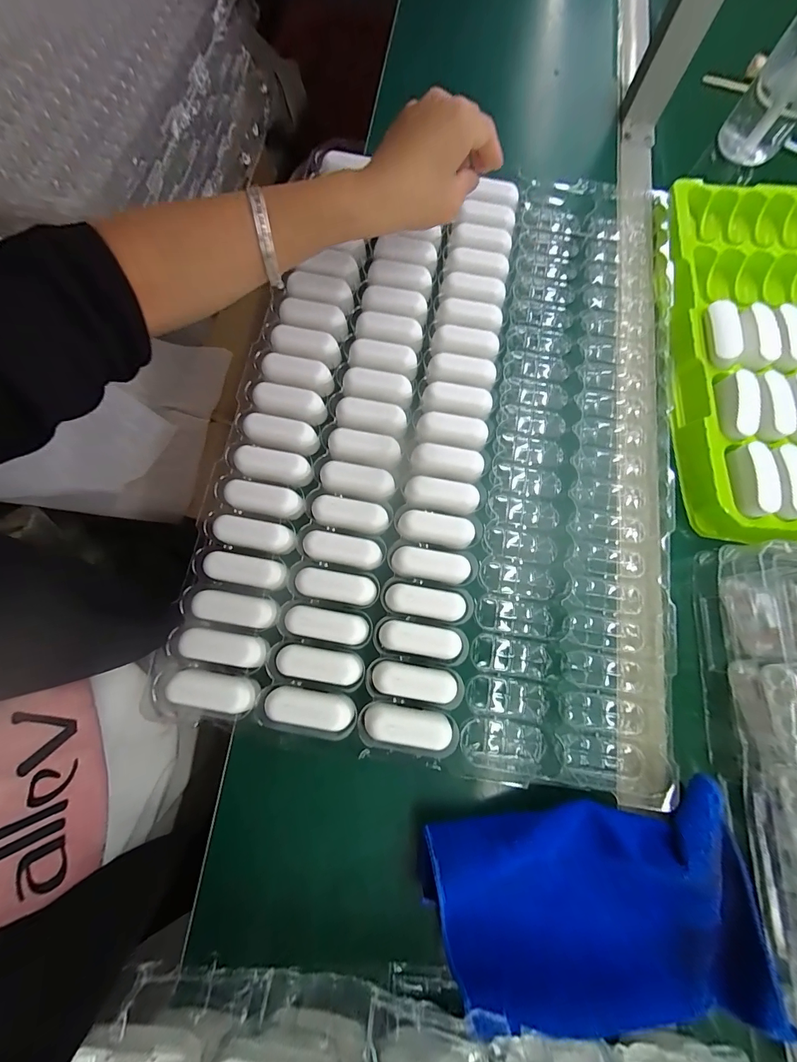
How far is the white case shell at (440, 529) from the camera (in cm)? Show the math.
Opposite edges: (397, 523), (474, 535)
True span ≈ 6.6 cm
Span in pixels = √((474 − 397)² + (535 − 523)²) = 78 px
Focal length ≈ 370 px
Distance = focal length × true span / span in pixels = 370 × 6.6 / 78 = 31.3 cm
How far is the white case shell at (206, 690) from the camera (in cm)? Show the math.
Opposite edges: (166, 686), (256, 700)
True span ≈ 6.7 cm
Span in pixels = √((256 − 166)² + (700 − 686)²) = 91 px
Distance = focal length × true span / span in pixels = 370 × 6.7 / 91 = 27.2 cm
